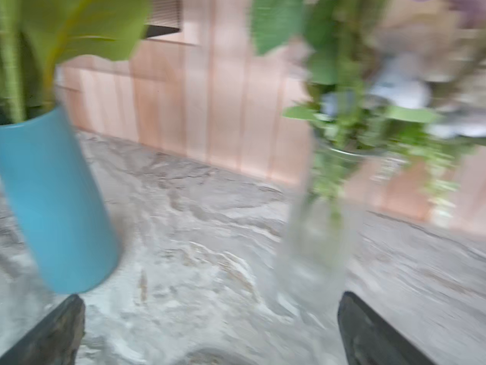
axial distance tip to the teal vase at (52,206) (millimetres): 162
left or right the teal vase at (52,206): left
